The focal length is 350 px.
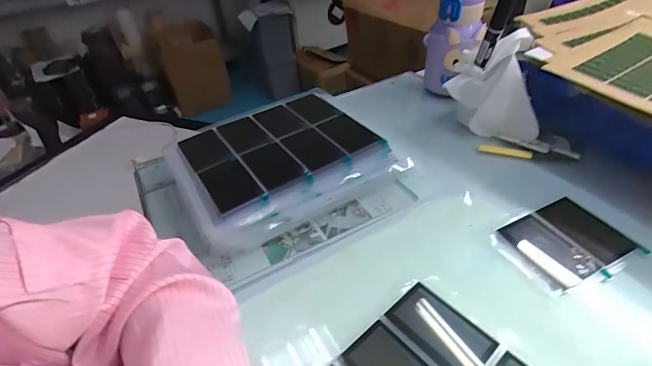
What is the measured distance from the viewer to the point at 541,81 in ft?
1.544

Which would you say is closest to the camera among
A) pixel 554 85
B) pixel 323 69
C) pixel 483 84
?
pixel 554 85

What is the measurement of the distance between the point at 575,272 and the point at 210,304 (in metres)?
0.350

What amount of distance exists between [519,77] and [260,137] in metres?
0.368

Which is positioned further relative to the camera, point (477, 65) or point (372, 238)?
point (477, 65)

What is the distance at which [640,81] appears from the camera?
16.43 inches

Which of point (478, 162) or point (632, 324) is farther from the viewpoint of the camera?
point (478, 162)

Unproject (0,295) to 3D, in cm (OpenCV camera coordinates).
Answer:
(-19.2, 6.6, 20.9)

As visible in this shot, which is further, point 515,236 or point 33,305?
point 515,236

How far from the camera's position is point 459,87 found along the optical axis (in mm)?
534

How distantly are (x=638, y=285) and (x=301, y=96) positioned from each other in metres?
0.482

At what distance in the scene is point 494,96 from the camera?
0.503 meters

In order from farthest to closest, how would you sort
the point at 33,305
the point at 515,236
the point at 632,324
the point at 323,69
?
the point at 323,69 → the point at 515,236 → the point at 632,324 → the point at 33,305

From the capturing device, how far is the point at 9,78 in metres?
2.125

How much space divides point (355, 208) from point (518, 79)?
0.965 ft

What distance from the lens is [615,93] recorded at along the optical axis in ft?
1.359

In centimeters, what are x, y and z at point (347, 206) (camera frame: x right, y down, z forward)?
(2.7, 2.9, 43.9)

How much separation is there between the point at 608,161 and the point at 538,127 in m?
0.099

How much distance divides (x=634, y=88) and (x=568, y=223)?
0.177m

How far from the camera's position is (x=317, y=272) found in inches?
14.54

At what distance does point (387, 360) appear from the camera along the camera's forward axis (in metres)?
0.295

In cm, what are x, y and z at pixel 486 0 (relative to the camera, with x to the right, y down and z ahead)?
(27.1, -30.7, 59.6)

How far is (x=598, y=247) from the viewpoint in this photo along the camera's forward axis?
1.211ft
